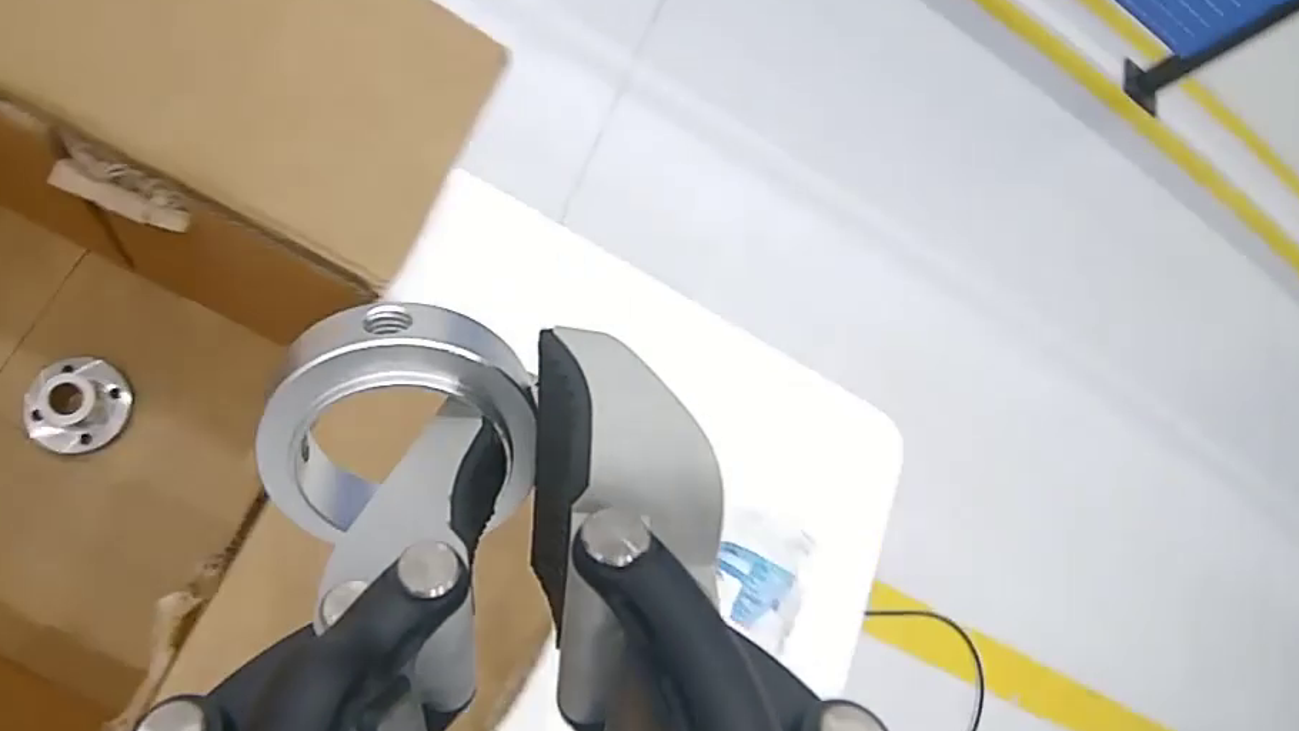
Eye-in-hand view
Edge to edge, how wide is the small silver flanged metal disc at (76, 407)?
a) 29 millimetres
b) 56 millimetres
b
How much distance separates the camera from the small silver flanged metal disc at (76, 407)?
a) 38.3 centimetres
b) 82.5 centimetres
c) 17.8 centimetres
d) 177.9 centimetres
a
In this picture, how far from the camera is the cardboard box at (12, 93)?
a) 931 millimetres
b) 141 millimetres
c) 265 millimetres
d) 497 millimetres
c
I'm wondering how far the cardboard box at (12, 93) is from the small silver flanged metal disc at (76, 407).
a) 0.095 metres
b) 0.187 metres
b
